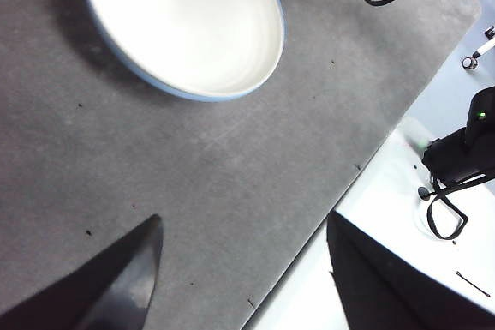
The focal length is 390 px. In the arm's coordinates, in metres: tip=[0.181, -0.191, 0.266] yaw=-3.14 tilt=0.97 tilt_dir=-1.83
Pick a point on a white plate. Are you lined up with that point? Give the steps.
White plate: pixel (194, 25)
Going straight down, the gripper lands at: (139, 319)
Offset right in the image: about 0.009 m
Offset up in the image: about 0.284 m
Image right, in the arm's axes = (cos(yaw), sin(yaw)) = (cos(-3.14), sin(-3.14)) = (-1.000, -0.002)
Image up, in the arm's axes = (-sin(yaw), cos(yaw)) = (0.002, -1.000)
Move = offset right * image right + offset up * image up = 0.009 * (-1.000, -0.002) + 0.284 * (0.002, -1.000) = (-0.008, -0.284) m
New position = tip + move = (0.181, -0.191) + (-0.008, -0.284) = (0.173, -0.475) m
Length of the move = sqrt((-0.008)^2 + (-0.284)^2) = 0.284 m
Lined up (within 0.02 m)? 0.284 >= 0.02, so no
